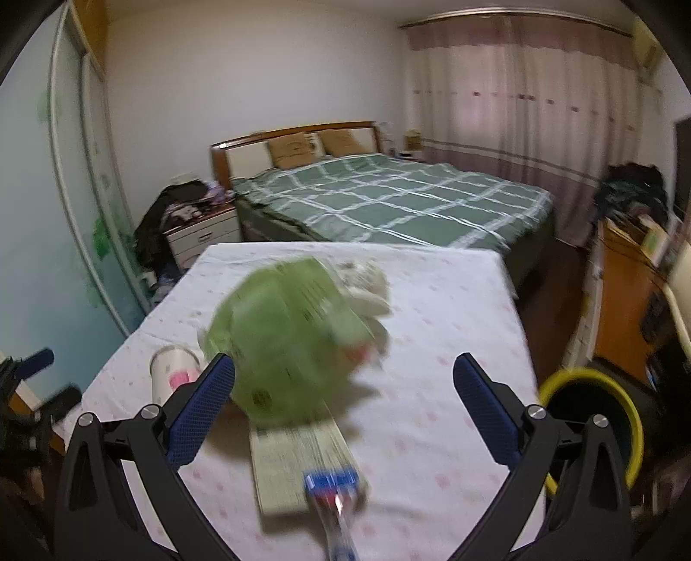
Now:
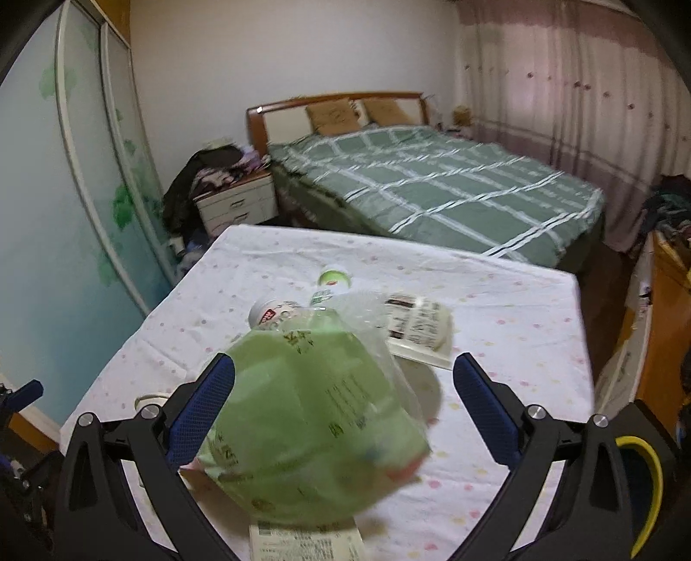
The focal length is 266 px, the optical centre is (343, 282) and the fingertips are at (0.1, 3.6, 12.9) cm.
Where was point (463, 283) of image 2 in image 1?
[400, 266]
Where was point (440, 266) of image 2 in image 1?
[381, 257]
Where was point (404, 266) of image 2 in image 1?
[354, 259]
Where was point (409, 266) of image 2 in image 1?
[358, 259]
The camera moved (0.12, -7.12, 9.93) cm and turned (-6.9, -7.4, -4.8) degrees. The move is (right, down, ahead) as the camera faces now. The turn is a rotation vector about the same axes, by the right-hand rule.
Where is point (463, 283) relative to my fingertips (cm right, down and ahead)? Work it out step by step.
In image 1: (400, 266)
Lens distortion: small
Corrected for the turn = (400, 266) rotated by (6.9, 7.4, 4.8) degrees = (441, 239)
Parallax in y = 239 - 283 = -44 px
Pixels from centre = 239 - 282 = -43 px
Depth = (focal length · move down - pixels from centre · move ahead) / parallax = (266 · (-7.12) - (-43) · 9.93) / (-44) = (-1893.92 - (-426.99)) / (-44) = -1466.93 / (-44) = 33.3 cm
Right of the camera ≈ 16.1 cm
Down from the camera ≈ 0.1 cm
From the fingertips = (right, down, depth) - fingertips = (16.1, 0.1, 33.3) - (0.1, 3.6, 12.9) = (16.0, -3.5, 20.4) cm
If I closed now, would that point be between the fingertips? no
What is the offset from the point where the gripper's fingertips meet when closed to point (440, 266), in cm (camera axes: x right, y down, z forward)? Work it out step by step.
In image 1: (381, 257)
Lens distortion: small
Corrected for the turn = (381, 257) rotated by (6.9, 7.4, 4.8) degrees = (421, 228)
Parallax in y = 228 - 266 = -38 px
Pixels from centre = 228 - 282 = -54 px
Depth = (focal length · move down - pixels from centre · move ahead) / parallax = (266 · (-7.12) - (-54) · 9.93) / (-38) = (-1893.92 - (-536.22)) / (-38) = -1357.7 / (-38) = 35.7 cm
Right of the camera ≈ 13.7 cm
Down from the camera ≈ -2.2 cm
From the fingertips = (right, down, depth) - fingertips = (13.7, -2.2, 35.7) - (0.1, 3.6, 12.9) = (13.6, -5.8, 22.8) cm
If I closed now, would that point be between the fingertips? no
